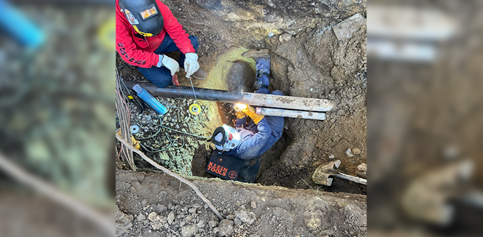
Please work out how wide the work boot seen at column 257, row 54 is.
about 0.12 m
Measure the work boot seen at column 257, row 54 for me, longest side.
about 0.33 m
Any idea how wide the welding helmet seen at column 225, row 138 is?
about 0.28 m
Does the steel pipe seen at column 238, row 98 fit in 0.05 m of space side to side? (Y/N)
N
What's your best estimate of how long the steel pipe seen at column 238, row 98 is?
about 2.13 m
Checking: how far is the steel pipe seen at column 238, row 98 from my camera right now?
about 2.84 m
